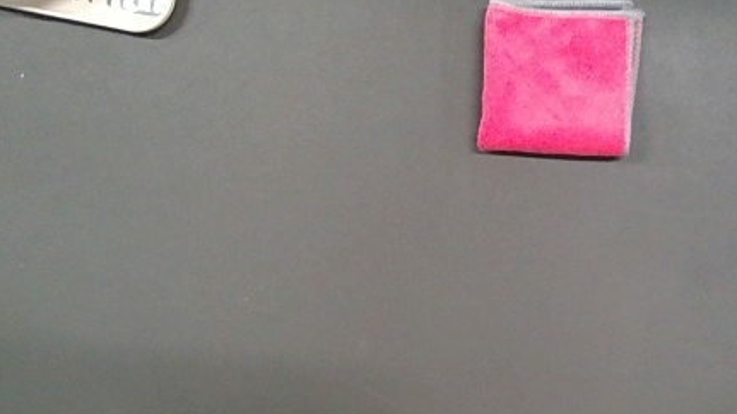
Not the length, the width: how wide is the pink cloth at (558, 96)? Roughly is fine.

0.12 meters

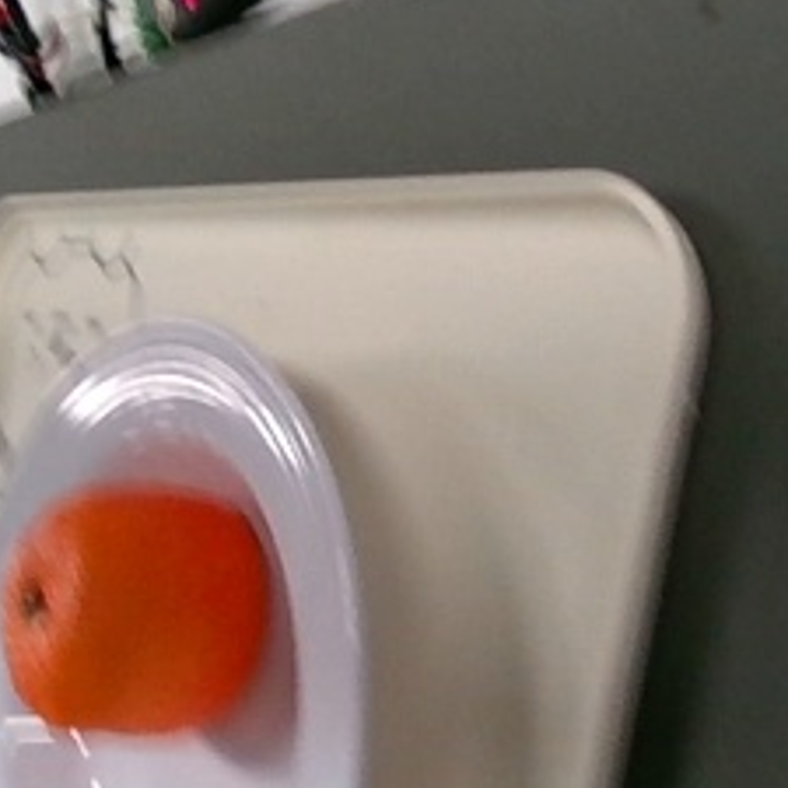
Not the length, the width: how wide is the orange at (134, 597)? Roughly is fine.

0.07 meters

